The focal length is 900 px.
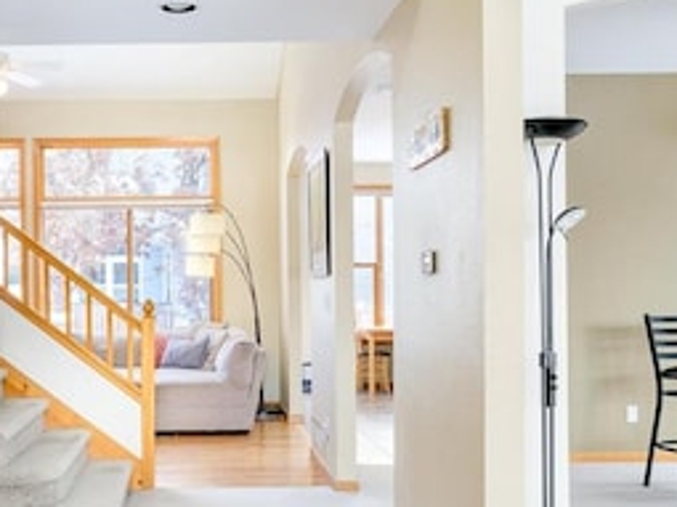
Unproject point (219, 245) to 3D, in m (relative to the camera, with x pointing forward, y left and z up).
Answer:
(8.78, 1.20, 0.07)

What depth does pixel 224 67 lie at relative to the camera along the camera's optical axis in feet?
30.6

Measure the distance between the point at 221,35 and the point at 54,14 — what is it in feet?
2.62

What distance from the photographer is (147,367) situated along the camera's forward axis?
18.7 feet

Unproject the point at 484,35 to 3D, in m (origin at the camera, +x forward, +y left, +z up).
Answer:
(2.80, -0.41, 0.64)

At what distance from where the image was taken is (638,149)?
689 centimetres

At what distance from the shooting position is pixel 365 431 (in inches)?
321

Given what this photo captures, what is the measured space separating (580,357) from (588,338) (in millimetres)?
145

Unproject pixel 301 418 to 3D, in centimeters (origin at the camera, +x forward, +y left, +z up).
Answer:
(871, 39, -161)

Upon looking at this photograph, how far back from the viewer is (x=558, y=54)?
3699 millimetres

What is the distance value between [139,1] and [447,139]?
53.8 inches

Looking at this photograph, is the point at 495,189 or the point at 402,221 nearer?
the point at 495,189

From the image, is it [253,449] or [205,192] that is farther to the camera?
[205,192]

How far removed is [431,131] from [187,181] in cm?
676

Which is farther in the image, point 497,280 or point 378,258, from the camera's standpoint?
point 378,258

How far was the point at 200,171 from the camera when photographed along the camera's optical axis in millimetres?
9820

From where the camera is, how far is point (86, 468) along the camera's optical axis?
17.0 feet

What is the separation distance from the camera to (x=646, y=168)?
689 centimetres

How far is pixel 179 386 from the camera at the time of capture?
25.4 feet

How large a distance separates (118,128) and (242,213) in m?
1.63

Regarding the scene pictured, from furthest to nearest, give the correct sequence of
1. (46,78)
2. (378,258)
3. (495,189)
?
(378,258)
(46,78)
(495,189)

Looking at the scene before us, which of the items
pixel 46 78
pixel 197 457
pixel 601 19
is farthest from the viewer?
pixel 46 78

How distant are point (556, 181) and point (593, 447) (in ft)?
12.1
